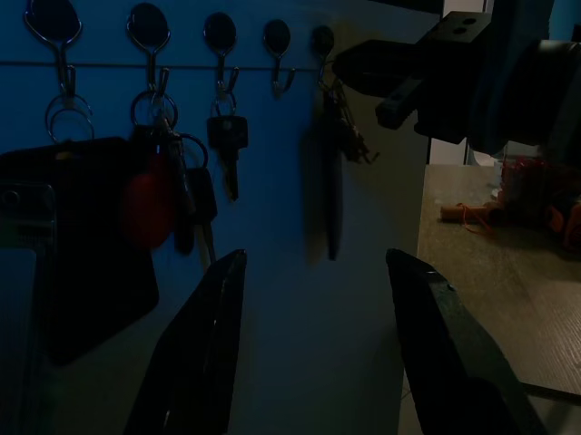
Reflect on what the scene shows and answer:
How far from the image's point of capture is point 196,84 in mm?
192

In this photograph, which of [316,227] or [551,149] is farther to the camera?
[316,227]

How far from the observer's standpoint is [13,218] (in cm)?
12.6

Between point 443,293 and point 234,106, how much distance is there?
170 millimetres

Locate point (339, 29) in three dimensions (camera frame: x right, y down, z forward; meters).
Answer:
(0.035, -0.136, 0.260)

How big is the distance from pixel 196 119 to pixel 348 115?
0.399 ft

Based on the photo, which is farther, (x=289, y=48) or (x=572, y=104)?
(x=289, y=48)

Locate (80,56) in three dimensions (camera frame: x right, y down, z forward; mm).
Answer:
(-88, -67, 148)

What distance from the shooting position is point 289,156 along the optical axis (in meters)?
0.252

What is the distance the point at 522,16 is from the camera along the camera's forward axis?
0.144m

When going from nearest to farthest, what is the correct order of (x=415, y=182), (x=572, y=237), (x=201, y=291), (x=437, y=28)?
(x=201, y=291) → (x=437, y=28) → (x=415, y=182) → (x=572, y=237)

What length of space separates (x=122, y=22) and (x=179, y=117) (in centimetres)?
4.9

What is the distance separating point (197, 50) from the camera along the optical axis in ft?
0.613

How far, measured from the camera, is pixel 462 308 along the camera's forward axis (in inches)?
2.99

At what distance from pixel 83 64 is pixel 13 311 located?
0.336 ft

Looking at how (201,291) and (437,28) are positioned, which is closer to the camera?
(201,291)

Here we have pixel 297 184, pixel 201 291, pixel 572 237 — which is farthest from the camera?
pixel 572 237

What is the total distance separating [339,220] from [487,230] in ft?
1.681

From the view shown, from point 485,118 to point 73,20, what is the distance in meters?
0.186

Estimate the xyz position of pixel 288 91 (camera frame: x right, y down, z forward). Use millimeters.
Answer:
(-2, -84, 239)

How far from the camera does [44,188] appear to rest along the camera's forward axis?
127 mm

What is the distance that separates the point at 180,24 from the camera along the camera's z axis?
0.176m

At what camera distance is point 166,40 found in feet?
0.565
